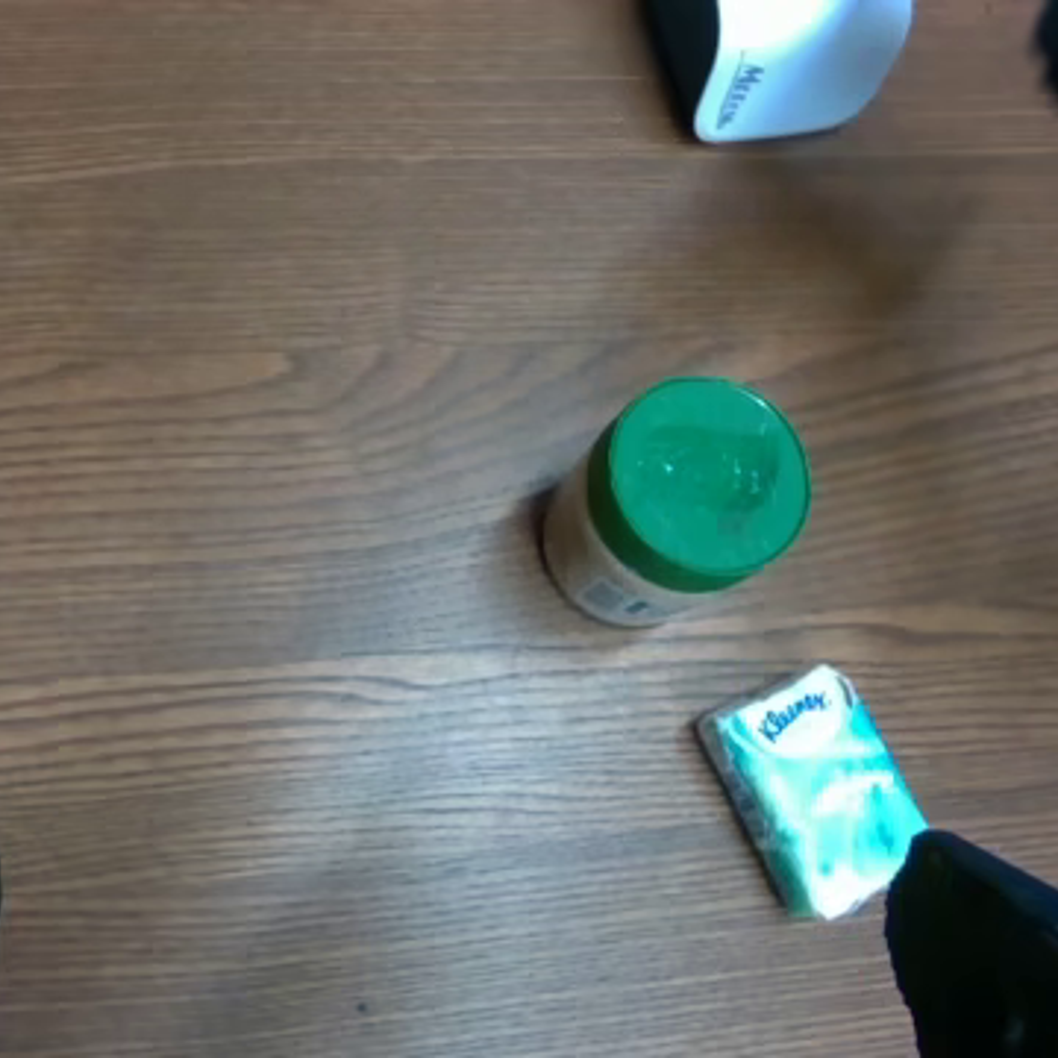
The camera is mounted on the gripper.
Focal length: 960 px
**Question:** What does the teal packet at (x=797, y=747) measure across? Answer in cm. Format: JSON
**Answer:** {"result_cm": 5.5}

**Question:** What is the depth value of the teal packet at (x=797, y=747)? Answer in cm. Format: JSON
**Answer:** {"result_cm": 32.8}

